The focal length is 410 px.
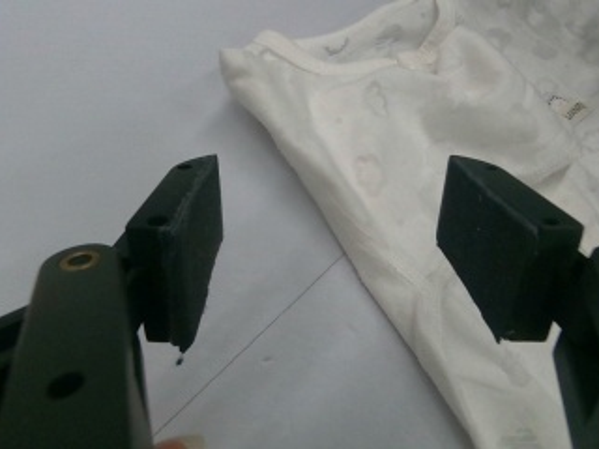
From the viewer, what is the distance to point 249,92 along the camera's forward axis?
167 millimetres

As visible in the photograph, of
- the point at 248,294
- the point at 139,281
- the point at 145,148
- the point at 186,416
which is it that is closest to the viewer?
the point at 139,281

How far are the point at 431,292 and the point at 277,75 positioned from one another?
11.7cm

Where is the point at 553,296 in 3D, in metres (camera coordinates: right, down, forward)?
(0.051, 0.015, 0.081)

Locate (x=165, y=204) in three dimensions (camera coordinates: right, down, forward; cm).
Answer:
(-2.8, -0.4, 8.5)

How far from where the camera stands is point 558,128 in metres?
0.197

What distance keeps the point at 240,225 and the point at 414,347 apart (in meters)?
0.084

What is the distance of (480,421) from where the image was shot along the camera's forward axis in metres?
0.143

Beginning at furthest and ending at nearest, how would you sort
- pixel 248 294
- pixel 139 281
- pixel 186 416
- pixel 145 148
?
pixel 145 148, pixel 248 294, pixel 186 416, pixel 139 281

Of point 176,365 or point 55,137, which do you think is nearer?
point 176,365

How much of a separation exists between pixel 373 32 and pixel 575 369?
0.650ft

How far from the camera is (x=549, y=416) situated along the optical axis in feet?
0.485

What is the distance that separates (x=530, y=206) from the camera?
0.083 meters

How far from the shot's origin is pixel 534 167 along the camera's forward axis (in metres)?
0.195

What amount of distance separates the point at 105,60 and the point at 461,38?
184mm

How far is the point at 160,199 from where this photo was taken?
0.087 meters

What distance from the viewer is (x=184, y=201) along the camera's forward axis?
0.086 metres

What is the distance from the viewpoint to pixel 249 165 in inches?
7.19

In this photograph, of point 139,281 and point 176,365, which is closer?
point 139,281

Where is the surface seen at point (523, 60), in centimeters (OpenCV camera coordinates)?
(13.6, -10.0, 24.3)

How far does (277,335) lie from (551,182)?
0.153 m

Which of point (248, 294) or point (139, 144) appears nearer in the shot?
point (248, 294)

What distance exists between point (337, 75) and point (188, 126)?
3.13 inches
